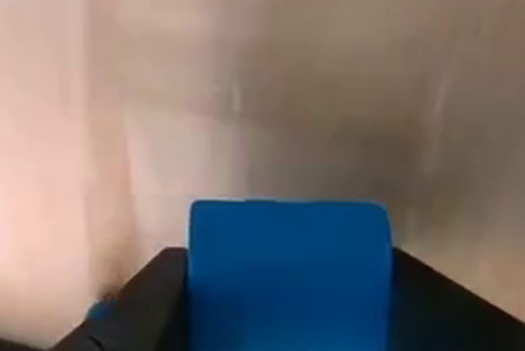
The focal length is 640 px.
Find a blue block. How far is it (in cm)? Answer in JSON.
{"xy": [288, 259], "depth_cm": 9.0}
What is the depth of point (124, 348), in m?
0.071
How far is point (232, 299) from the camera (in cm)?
9.0
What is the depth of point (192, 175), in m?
0.127
